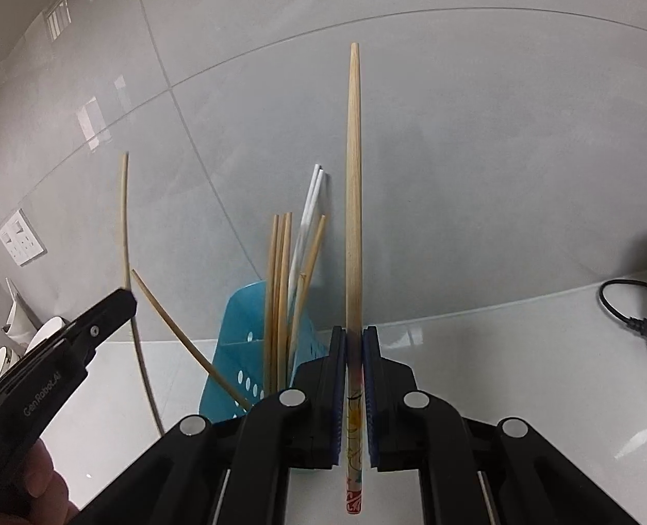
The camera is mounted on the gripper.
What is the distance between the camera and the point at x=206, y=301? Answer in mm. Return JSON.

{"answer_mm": 403}

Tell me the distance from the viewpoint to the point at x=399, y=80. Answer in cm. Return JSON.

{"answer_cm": 20.6}

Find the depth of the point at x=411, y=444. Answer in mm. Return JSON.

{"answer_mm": 67}

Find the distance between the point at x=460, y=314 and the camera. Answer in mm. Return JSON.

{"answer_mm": 368}

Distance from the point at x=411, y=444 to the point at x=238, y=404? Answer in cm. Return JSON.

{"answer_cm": 23.1}

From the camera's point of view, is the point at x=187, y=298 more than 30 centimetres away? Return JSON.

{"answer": true}

